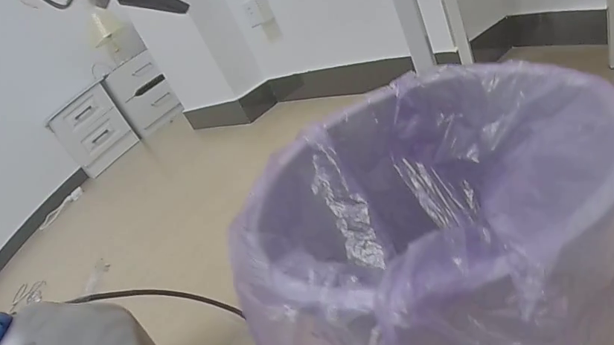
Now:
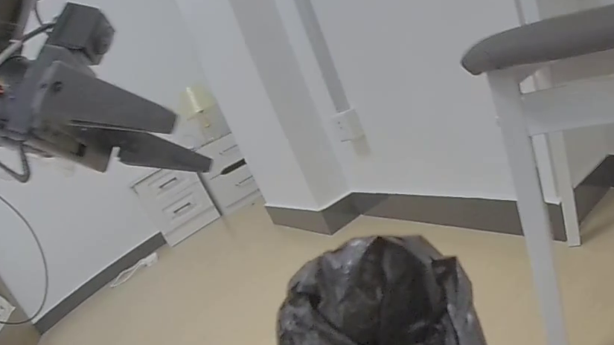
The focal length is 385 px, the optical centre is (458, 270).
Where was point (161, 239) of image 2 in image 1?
[83, 174]
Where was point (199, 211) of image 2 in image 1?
[118, 137]
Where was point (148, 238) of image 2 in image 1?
[70, 175]
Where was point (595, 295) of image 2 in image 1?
hidden
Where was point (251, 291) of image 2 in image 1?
[178, 184]
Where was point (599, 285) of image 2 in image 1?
hidden
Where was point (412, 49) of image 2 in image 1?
out of view
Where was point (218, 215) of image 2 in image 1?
[137, 139]
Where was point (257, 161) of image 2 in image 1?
[173, 72]
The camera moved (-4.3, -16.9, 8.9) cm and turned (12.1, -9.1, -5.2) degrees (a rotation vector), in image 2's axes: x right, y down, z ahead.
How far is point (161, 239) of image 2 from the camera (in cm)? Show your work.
Same point in image 1: (83, 174)
Lens distortion: too large to triangulate
Depth ≈ 209.7 cm
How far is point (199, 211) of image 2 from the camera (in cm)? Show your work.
Same point in image 1: (118, 137)
Lens distortion: too large to triangulate
Depth ≈ 207.4 cm
